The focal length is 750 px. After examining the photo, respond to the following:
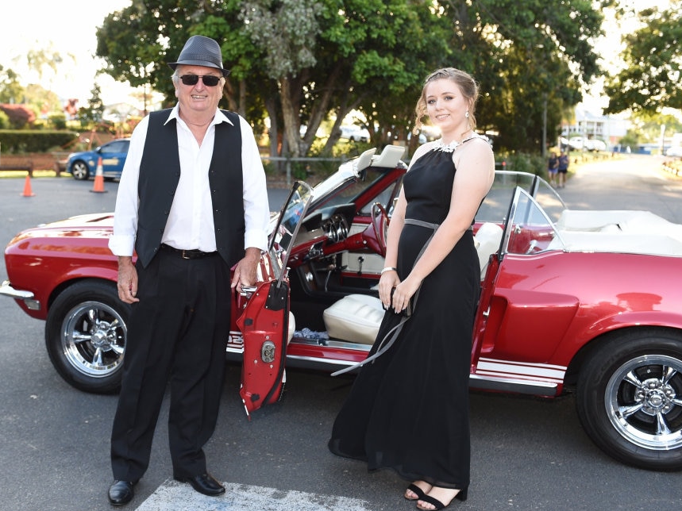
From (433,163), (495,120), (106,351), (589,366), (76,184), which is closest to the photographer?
(433,163)

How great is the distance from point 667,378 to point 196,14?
19085mm

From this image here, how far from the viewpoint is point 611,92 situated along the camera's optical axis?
37.4 metres

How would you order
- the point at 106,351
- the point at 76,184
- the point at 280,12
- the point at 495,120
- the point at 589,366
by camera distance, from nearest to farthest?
the point at 589,366 → the point at 106,351 → the point at 280,12 → the point at 76,184 → the point at 495,120

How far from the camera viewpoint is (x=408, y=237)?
329cm

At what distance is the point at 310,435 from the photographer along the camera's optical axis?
4122 mm

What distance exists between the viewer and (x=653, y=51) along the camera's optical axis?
34.2 meters

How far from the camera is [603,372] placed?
147 inches

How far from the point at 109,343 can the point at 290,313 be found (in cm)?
116

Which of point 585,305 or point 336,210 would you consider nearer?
point 585,305

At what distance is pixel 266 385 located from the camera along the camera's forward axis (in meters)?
3.45

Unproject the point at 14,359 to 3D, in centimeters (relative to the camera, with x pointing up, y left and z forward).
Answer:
(-75, 234, 535)

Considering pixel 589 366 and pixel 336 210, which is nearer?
pixel 589 366

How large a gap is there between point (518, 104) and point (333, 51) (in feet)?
47.0

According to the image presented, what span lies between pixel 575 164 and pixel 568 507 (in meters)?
48.0

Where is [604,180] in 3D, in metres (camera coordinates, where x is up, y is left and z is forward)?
(3.26, -11.44, 32.36)

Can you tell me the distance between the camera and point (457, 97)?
3.20m

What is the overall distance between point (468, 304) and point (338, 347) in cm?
111

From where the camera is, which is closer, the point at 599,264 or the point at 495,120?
the point at 599,264

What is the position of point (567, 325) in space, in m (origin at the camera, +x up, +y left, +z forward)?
(-0.36, -1.14, 3.77)

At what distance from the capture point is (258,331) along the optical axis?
3418 millimetres

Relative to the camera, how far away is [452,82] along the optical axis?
3.19 m

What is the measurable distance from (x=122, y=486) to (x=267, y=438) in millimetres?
938
